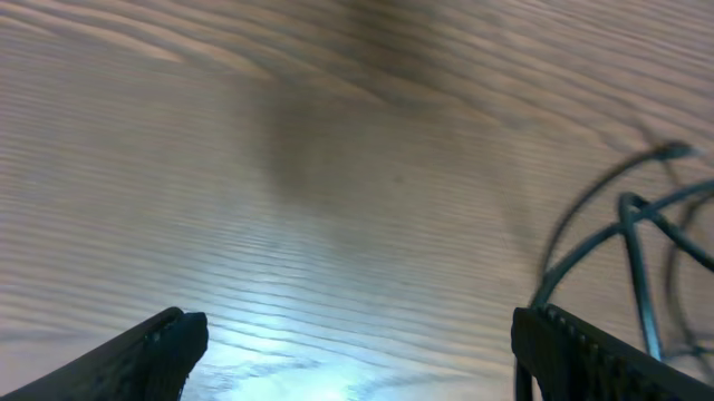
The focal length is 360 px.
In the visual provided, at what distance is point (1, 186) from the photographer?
0.729 feet

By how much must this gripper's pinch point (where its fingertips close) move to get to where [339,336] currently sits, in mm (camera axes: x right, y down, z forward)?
(-13, 59, 152)

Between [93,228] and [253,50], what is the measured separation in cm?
15.5

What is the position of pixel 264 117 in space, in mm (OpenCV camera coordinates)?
(-64, -56, 243)

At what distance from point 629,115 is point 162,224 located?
34.9 cm

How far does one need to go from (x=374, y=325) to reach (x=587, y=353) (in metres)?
0.191

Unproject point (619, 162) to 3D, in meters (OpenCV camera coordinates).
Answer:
(0.199, -0.030, 0.275)

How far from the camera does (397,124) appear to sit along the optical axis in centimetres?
25.4

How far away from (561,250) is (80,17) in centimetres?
36.5

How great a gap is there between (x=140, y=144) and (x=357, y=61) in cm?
15.4

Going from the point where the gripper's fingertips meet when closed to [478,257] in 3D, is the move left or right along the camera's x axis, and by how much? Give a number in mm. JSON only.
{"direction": "right", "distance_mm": 86}

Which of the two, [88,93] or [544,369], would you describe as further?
[88,93]

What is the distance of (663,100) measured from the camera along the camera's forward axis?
28.0cm

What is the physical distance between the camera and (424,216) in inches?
10.06

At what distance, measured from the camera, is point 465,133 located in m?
0.260

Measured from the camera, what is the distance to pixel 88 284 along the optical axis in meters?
0.228

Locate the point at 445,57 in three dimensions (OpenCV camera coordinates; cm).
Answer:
(6.1, -10.3, 25.9)

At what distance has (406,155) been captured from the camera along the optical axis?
0.254 m

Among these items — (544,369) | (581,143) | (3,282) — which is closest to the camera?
(544,369)

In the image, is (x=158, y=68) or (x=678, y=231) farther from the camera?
(x=678, y=231)

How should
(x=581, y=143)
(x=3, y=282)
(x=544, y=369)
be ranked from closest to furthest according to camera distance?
(x=544, y=369) → (x=3, y=282) → (x=581, y=143)

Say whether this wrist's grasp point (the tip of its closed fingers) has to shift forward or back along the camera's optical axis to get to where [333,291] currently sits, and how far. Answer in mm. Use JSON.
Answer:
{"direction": "forward", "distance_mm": 152}

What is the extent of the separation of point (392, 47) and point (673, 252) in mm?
269

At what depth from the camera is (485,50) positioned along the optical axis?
0.262 meters

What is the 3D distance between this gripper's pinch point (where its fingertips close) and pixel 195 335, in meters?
0.046

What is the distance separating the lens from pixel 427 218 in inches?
10.07

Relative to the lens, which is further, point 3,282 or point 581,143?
point 581,143
